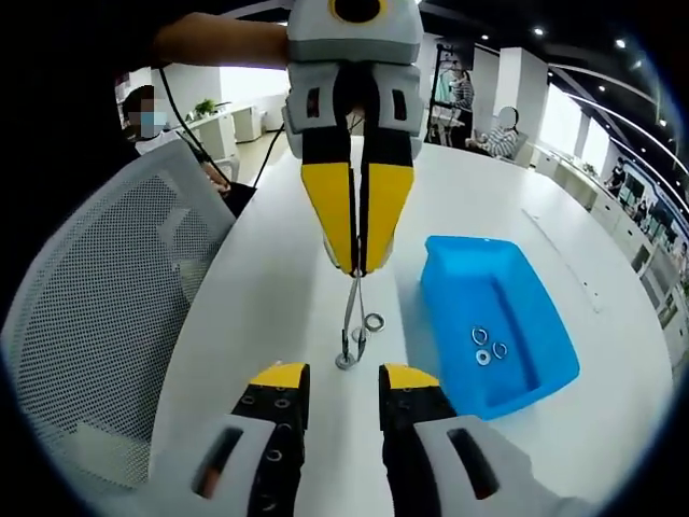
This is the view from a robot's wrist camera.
Is the point at (x=275, y=357) more distant from the camera than 5 inches? Answer yes or no. yes
Find the depth of the point at (x=413, y=339). [inches] Just the number. 7.3
What's the depth of the point at (x=348, y=253) in this frame in inches? Just the number. 3.6
